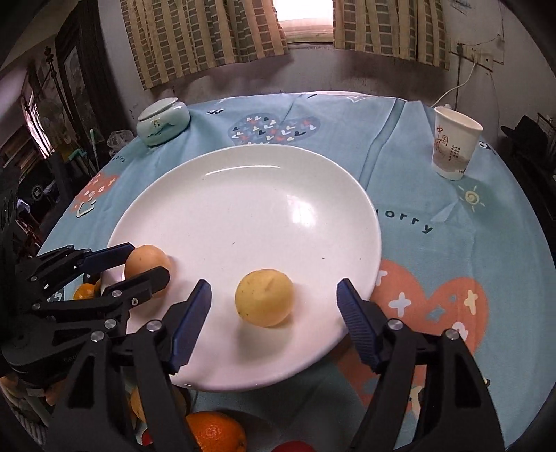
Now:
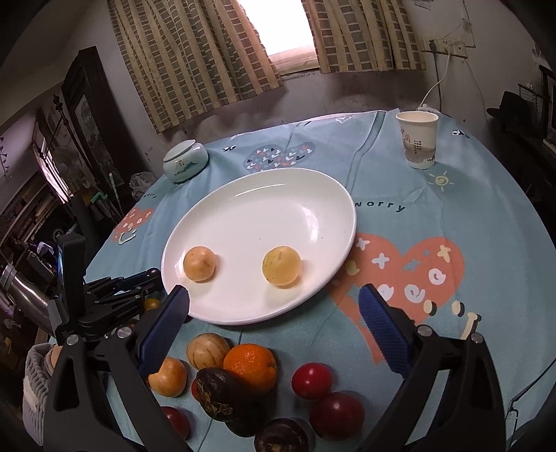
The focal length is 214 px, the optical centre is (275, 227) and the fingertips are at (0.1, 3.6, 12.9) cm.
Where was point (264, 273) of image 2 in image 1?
[238, 302]
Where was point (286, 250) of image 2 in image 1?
[279, 279]
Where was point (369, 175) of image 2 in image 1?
[389, 173]
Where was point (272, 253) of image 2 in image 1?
[257, 277]
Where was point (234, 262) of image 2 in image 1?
[196, 273]
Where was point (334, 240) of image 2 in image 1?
[344, 268]
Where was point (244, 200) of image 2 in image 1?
[222, 180]
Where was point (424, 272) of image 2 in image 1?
[447, 326]
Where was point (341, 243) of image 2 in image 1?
[355, 277]
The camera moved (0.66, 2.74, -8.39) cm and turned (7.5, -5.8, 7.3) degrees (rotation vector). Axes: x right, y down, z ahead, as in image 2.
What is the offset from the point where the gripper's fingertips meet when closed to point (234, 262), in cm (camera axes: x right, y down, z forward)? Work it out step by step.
Same point in image 1: (196, 273)
Lens distortion: small
Without the rotation = (196, 273) rotated by (-7.5, 5.8, -7.3) degrees = (225, 310)
Disparity in y = 310 − 262 = 48 px
Pixels from centre = 310 − 227 = 83 px
Depth = (focal length × move down − pixels from centre × move ahead) ÷ disparity = (214 × 2.74 − 83 × (-8.39)) ÷ 48 = (586.36 − (-696.37)) ÷ 48 = 1282.73 ÷ 48 = 26.7 cm
Right of the camera ≈ -5.2 cm
Down from the camera ≈ 4.5 cm
From the fingertips = (right, down, depth) − fingertips = (-5.2, 4.5, 26.7) − (0.1, 3.6, 12.9) = (-5.3, 0.9, 13.8) cm
If I closed now, would that point be between the fingertips? no
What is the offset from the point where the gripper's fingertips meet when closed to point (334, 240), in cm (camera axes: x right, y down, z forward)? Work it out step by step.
Same point in image 1: (344, 268)
Lens distortion: small
Without the rotation = (344, 268) rotated by (-7.5, 5.8, -7.3) degrees = (378, 289)
Disparity in y = 289 − 240 = 49 px
Pixels from centre = 289 − 227 = 62 px
Depth = (focal length × move down − pixels from centre × move ahead) ÷ disparity = (214 × 2.74 − 62 × (-8.39)) ÷ 49 = (586.36 − (-520.18)) ÷ 49 = 1106.54 ÷ 49 = 22.6 cm
Right of the camera ≈ 6.4 cm
Down from the camera ≈ 1.5 cm
From the fingertips = (right, down, depth) − fingertips = (6.4, 1.5, 22.6) − (0.1, 3.6, 12.9) = (6.3, -2.1, 9.7) cm
If I closed now, would that point be between the fingertips? no
